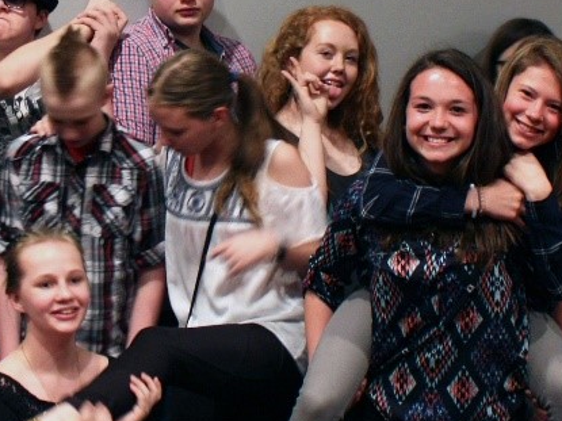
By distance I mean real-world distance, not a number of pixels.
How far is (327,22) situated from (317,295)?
744 millimetres

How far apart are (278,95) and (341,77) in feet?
0.51

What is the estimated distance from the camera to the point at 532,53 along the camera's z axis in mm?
3354

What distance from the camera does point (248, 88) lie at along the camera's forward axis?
3340 mm

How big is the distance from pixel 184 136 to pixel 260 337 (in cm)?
44

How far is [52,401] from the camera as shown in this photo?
9.77ft

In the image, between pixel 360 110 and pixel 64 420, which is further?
pixel 360 110

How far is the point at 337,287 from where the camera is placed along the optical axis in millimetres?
3200

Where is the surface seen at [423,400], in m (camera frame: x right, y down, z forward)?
(0.27, 0.36, 3.06)

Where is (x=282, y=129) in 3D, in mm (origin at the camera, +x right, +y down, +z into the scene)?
(2, -176, 3468)

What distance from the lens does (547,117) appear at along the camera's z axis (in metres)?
3.34

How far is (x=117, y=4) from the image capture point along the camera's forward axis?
13.0ft

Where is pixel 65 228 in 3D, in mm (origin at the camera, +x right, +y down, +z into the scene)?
(-448, 36, 3280)

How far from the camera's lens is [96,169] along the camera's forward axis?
332cm

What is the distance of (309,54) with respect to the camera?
3.63 meters

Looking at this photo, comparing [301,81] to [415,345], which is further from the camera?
[301,81]

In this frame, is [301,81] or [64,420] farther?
[301,81]

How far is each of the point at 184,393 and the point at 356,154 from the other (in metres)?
0.77

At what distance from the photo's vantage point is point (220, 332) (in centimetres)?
319

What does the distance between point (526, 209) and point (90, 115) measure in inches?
35.3

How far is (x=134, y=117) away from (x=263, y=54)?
0.41m
